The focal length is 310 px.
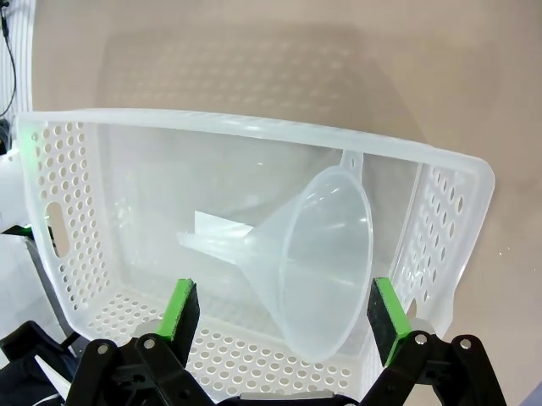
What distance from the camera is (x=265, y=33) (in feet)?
0.552

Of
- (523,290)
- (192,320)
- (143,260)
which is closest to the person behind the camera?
(192,320)

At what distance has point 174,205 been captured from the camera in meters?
0.240

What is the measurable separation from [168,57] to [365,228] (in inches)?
7.17

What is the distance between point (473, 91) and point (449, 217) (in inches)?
3.21

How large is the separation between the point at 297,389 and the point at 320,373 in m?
0.027

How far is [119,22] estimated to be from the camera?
193 mm

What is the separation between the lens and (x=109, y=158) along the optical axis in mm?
245

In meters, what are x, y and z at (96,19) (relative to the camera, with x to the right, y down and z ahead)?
(-0.151, -0.162, 0.197)

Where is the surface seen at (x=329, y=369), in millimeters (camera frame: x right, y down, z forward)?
(50, 142, 240)

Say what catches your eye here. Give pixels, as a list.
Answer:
- clear funnel (317, 254)

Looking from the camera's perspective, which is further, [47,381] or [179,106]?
[47,381]

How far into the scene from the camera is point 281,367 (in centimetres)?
24.1

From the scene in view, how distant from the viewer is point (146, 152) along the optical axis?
229 millimetres

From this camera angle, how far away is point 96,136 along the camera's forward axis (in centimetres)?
24.0

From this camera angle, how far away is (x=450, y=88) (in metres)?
0.147

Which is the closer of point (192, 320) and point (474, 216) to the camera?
point (474, 216)

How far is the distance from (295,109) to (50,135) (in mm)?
190
